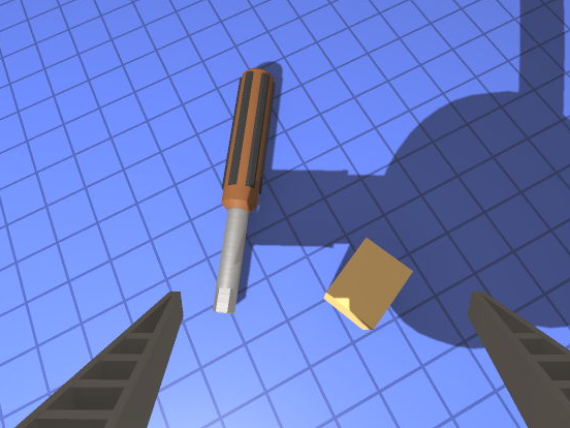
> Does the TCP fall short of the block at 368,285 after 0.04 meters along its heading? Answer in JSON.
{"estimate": false}
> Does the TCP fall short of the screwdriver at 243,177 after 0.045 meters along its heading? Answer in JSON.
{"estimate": true}
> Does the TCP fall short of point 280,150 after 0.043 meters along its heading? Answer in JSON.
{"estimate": true}
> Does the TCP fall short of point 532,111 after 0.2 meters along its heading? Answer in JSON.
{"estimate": false}
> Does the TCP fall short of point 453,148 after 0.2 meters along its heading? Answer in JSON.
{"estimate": false}
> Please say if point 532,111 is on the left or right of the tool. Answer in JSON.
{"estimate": "right"}
